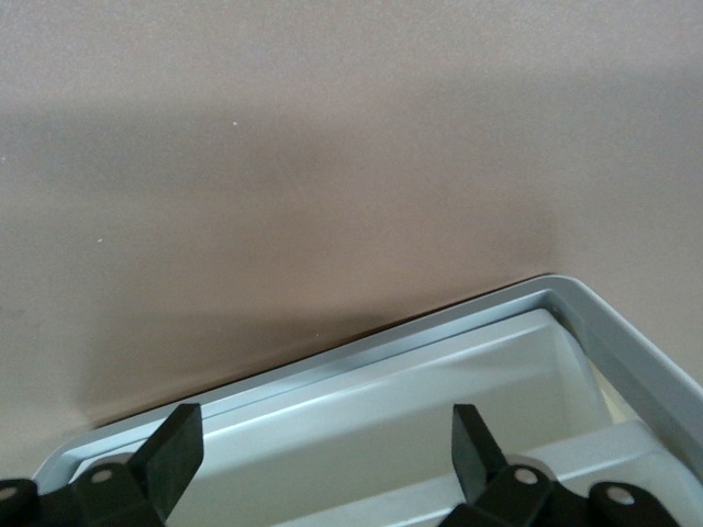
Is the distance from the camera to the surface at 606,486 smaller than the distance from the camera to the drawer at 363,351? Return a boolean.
true

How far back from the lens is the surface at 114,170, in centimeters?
17.1 centimeters

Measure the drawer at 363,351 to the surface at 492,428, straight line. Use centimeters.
7.1 centimeters

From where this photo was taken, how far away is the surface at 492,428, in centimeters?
20.0 centimeters

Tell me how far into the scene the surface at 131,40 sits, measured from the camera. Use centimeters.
14.9 centimeters

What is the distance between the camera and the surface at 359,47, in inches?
6.0 inches

